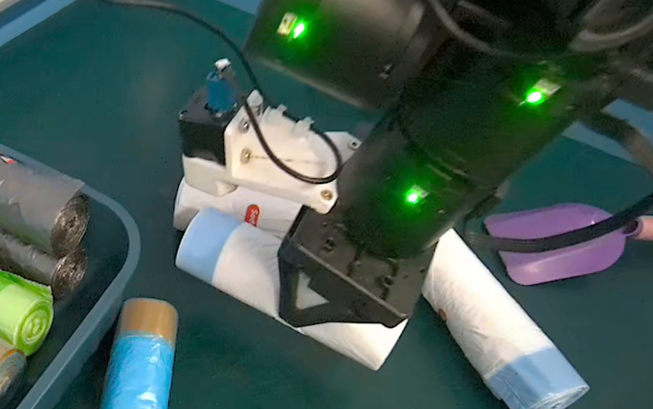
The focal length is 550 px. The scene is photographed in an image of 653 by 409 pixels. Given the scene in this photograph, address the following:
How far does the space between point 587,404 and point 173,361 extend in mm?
284

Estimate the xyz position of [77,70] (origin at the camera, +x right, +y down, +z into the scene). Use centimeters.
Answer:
(-26.3, -13.7, 55.7)

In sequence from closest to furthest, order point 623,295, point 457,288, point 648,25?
1. point 648,25
2. point 457,288
3. point 623,295

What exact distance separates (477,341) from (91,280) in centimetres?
27.1

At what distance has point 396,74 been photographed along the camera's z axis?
0.721 feet

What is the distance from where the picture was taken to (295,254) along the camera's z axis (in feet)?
0.962

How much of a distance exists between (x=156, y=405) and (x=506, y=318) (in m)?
0.241

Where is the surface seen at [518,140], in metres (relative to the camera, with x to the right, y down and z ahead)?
(0.064, -0.020, 0.240)

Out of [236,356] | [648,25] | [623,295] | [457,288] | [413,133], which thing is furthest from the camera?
[623,295]

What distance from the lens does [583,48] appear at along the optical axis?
20.7 cm

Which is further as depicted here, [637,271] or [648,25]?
[637,271]

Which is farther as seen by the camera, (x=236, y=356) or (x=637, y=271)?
(x=637, y=271)

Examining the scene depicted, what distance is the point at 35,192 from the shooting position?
12.86 inches

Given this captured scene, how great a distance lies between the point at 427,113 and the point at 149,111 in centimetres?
36.3

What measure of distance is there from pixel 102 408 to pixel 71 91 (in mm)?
349

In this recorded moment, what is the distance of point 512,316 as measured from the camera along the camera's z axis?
1.387ft

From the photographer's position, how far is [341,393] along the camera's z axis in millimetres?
392

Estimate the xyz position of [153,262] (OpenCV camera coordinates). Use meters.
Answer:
(-0.136, 0.042, 0.419)

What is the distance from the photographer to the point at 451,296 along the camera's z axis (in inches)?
17.17

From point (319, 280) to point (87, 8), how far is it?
1.678 feet

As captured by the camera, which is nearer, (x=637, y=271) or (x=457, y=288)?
(x=457, y=288)

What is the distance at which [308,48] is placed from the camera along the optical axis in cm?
21.4

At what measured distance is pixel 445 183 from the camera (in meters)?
0.263
